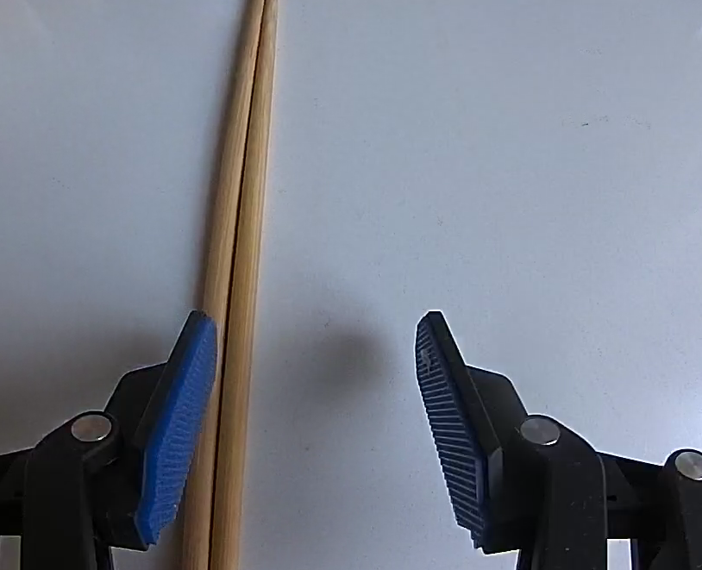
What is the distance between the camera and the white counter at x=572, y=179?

0.158 metres

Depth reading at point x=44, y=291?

0.147 metres

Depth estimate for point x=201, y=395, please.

0.107 metres

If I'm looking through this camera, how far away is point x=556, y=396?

0.135 metres

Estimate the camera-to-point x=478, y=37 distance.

0.180 metres

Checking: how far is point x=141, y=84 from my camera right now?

0.175 metres

